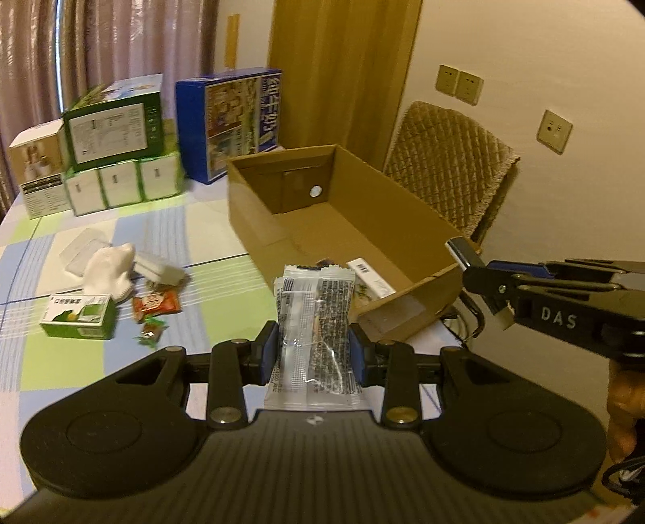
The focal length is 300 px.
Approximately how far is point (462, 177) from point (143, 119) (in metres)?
0.79

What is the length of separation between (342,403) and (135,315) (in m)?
0.33

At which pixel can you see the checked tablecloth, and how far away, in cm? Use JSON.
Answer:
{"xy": [168, 225], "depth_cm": 50.6}

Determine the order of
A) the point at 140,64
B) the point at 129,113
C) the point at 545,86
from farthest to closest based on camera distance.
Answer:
the point at 140,64 > the point at 545,86 > the point at 129,113

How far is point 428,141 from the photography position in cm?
84.0

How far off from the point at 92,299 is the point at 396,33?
1.06 metres

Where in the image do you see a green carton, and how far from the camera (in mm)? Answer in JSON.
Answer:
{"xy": [76, 319], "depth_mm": 296}

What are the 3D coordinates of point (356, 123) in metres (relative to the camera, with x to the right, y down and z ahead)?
(0.142, -0.450, 0.949)

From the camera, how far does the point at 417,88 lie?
874 millimetres

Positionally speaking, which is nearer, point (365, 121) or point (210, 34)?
point (365, 121)

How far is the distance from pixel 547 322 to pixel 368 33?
0.95 metres

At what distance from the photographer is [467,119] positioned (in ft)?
2.33

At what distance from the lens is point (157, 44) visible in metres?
1.04

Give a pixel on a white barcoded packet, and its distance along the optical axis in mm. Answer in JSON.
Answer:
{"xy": [371, 277], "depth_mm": 418}

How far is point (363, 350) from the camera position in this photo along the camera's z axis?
0.352 feet

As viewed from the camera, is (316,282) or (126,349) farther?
(126,349)

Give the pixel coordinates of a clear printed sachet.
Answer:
[315, 326]

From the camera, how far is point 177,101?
519 mm

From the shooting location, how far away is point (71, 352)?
288 millimetres

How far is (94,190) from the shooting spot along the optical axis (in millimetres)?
475

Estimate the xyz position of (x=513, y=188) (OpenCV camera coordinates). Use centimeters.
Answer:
(54.5, -18.8, 68.6)

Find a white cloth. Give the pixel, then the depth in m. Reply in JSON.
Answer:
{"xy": [111, 267], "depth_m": 0.360}
